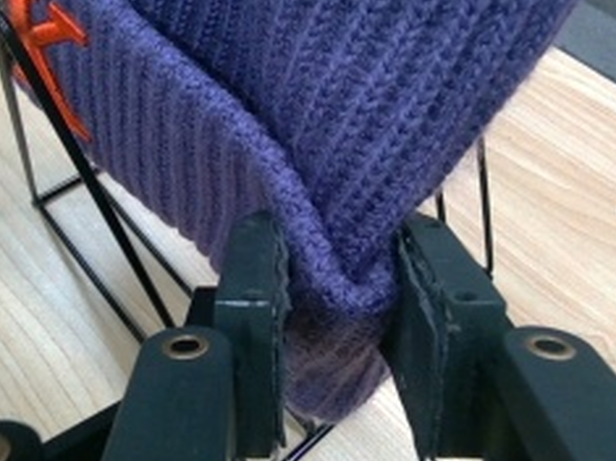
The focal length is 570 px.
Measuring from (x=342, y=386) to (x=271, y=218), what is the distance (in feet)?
0.111

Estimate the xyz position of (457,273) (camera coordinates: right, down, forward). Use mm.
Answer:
(19, 5, 73)

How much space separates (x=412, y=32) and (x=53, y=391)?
0.243 meters

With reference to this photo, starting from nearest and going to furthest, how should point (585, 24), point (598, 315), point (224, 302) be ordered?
point (224, 302) < point (598, 315) < point (585, 24)

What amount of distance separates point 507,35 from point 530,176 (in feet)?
0.959

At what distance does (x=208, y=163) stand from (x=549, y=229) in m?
0.273

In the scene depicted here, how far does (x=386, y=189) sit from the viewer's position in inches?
3.11

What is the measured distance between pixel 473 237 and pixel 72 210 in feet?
0.720

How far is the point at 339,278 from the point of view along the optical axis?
0.267 feet

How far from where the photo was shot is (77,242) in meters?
0.295

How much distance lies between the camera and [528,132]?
1.188 feet

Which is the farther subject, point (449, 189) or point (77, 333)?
point (449, 189)

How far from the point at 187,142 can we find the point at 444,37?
0.047m

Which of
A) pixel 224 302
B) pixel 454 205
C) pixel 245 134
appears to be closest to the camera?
pixel 224 302

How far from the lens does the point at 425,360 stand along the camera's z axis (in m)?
0.071

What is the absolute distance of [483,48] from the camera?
72 millimetres

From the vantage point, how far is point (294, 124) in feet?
0.272

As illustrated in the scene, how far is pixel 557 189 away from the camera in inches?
13.34

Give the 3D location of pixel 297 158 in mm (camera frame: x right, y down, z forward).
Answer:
(-2, -11, 84)

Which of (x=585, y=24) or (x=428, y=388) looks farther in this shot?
(x=585, y=24)

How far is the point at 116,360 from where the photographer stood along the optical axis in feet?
0.865

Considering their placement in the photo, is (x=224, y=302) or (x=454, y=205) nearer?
(x=224, y=302)

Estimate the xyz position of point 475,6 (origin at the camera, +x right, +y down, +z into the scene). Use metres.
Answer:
(0.020, -0.027, 0.069)
